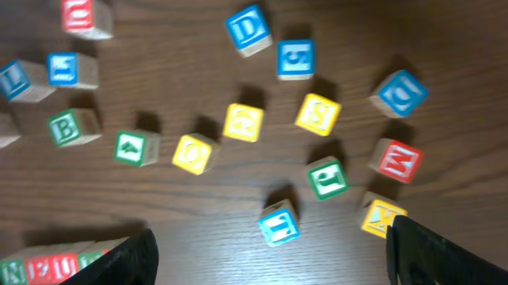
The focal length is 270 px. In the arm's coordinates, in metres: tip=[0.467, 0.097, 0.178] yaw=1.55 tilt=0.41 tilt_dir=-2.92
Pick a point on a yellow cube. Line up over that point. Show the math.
Yellow cube: pixel (319, 111)
Where the gripper would land: (284, 175)
Gap right in the image ≈ 0.032 m
Gap up in the image ≈ 0.062 m
Image right, in the arm's axes = (cos(yaw), sin(yaw)) = (cos(1.55), sin(1.55)) = (0.021, 1.000)
Image up, in the arm's axes = (-sin(yaw), cos(yaw)) = (-1.000, 0.021)
Move = gap right · image right + gap up · image up = 0.032 · (0.021, 1.000) + 0.062 · (-1.000, 0.021) = (-0.061, 0.033) m
New position = tip + move = (0.467, 0.097) + (-0.061, 0.033) = (0.406, 0.130) m
Length of the move = √((-0.061)² + 0.033²) = 0.069 m
Lined up before the move (within 0.02 m)? 0.069 ≥ 0.02, so no
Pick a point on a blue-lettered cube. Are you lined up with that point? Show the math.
Blue-lettered cube: pixel (71, 67)
Where the gripper would land: (284, 175)
Gap right in the image ≈ -0.204 m
Gap up in the image ≈ 0.104 m
Image right, in the arm's axes = (cos(yaw), sin(yaw)) = (cos(1.55), sin(1.55)) = (0.021, 1.000)
Image up, in the arm's axes = (-sin(yaw), cos(yaw)) = (-1.000, 0.021)
Move = gap right · image right + gap up · image up = -0.204 · (0.021, 1.000) + 0.104 · (-1.000, 0.021) = (-0.108, -0.202) m
New position = tip + move = (0.467, 0.097) + (-0.108, -0.202) = (0.359, -0.105) m
Length of the move = √((-0.108)² + (-0.202)²) = 0.229 m
Lined up (within 0.02 m)? 0.229 ≥ 0.02, so no
